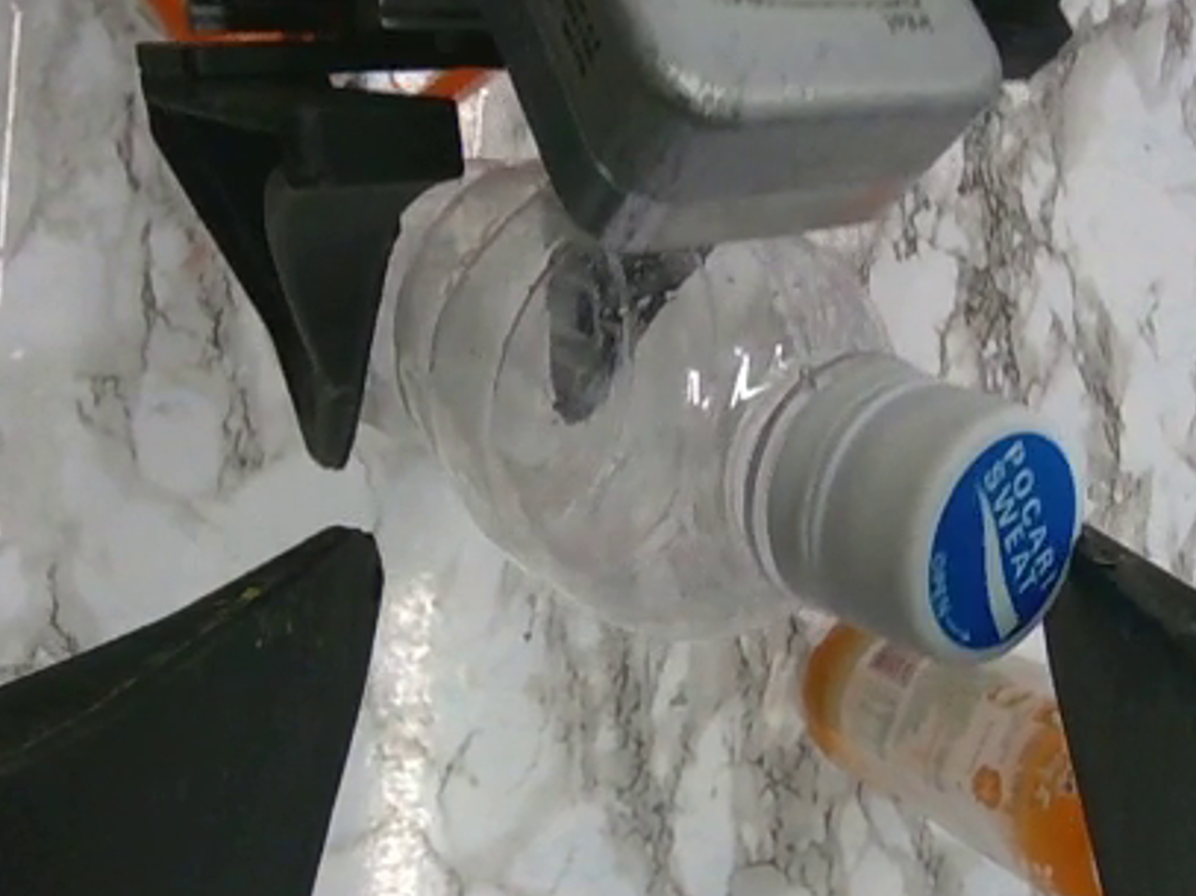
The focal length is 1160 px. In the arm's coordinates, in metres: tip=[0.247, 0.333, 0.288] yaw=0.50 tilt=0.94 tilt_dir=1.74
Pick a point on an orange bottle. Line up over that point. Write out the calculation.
Orange bottle: pixel (965, 744)
Where the gripper would land: (701, 552)
Error right in the picture ≈ 0.146 m
Error up in the picture ≈ -0.088 m
Picture right, in the arm's axes = (cos(yaw), sin(yaw)) = (cos(0.50), sin(0.50)) = (0.878, 0.479)
Picture up, in the arm's axes = (-sin(yaw), cos(yaw)) = (-0.479, 0.878)
Move = error right * picture right + error up * picture up = 0.146 * (0.878, 0.479) + (-0.088) * (-0.479, 0.878) = (0.170, -0.007) m
Goal = tip + move = (0.247, 0.333) + (0.170, -0.007) = (0.417, 0.326) m
Distance to move = sqrt(0.170^2 + (-0.007)^2) = 0.170 m
Lined up already (within 0.02 m)? 0.170 >= 0.02, so no
